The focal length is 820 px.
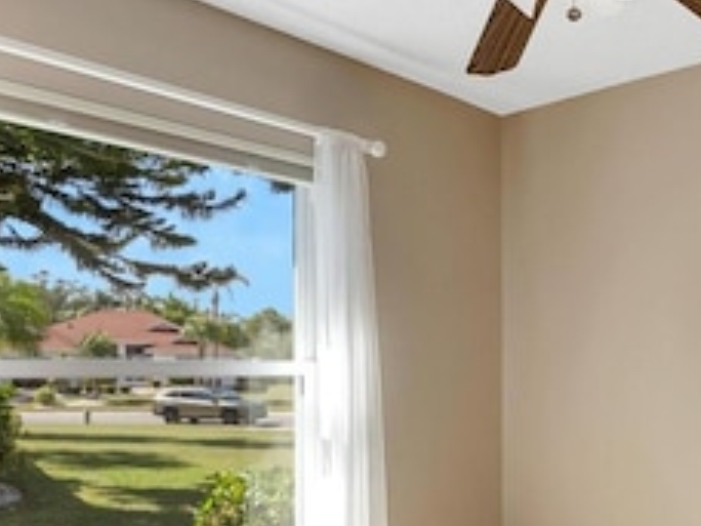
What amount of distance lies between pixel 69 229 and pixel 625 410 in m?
2.20

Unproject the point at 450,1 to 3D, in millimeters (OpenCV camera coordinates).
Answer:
(365, -865, 2848)

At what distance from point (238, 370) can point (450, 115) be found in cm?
154

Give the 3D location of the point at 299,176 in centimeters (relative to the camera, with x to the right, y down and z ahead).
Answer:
(-15, -31, 322)

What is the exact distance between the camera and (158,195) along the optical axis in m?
2.96

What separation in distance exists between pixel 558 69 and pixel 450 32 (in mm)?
537

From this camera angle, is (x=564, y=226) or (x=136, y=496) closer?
(x=136, y=496)

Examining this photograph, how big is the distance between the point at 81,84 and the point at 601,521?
2557 millimetres

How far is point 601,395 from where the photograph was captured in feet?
11.2

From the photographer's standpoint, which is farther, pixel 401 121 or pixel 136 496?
pixel 401 121

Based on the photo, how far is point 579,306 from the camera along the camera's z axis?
11.6 ft

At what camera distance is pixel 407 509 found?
340cm

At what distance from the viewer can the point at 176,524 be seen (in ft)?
9.54

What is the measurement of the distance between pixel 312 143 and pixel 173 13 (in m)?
0.63

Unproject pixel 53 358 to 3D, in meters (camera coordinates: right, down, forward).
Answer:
(-0.84, 0.30, 2.65)

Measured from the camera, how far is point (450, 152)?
3.74 meters

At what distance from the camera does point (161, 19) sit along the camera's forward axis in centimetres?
292

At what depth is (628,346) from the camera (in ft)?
10.9

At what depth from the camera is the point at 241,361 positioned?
3.05 m

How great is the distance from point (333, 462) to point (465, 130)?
168 centimetres
